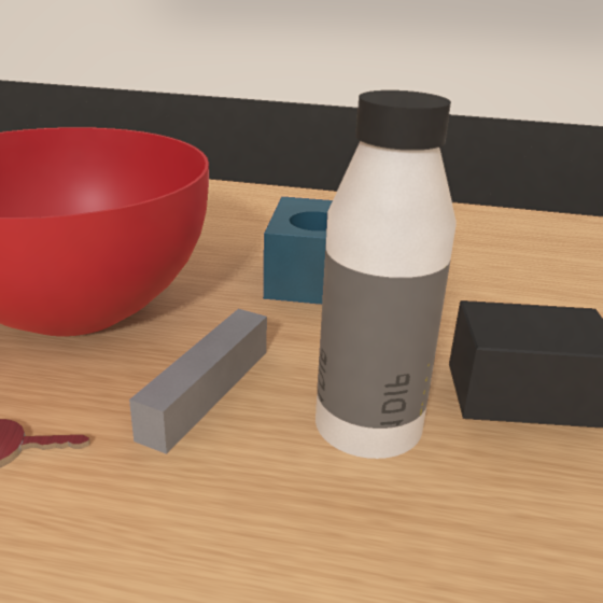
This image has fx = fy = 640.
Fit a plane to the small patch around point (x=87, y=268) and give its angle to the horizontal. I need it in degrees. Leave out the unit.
77
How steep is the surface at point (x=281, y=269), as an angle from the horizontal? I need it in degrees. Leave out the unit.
90
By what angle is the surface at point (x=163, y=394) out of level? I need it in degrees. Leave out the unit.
0
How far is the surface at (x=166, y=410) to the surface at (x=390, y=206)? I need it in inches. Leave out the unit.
4.5
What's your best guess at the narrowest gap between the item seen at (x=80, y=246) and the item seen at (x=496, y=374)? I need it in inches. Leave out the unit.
5.1
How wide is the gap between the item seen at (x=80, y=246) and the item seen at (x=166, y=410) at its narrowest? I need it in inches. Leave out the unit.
1.4
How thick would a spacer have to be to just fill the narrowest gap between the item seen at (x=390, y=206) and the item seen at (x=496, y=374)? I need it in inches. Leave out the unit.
0.7
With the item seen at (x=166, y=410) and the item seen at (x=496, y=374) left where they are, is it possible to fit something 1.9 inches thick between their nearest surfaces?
Yes
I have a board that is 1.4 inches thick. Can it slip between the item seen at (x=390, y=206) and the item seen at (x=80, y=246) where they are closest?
Yes
